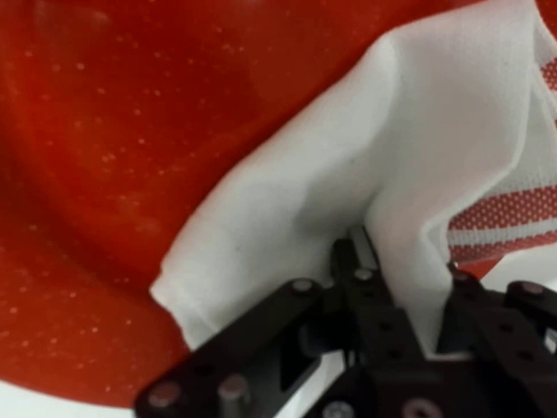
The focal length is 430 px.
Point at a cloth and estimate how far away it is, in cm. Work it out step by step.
Pixel: (447, 150)
Edges: (306, 108), (449, 276)
Size in pixels = √((449 - 306)² + (276 - 108)²) = 221 px
Physical size ≈ 7.0 cm
Depth = focal length · physical size / size in pixels = 430 · 7.0 / 221 = 13.6 cm
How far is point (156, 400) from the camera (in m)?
0.080
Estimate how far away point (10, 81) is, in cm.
10.8
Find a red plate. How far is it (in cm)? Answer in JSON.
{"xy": [107, 97], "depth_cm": 12.0}
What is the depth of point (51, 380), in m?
0.140
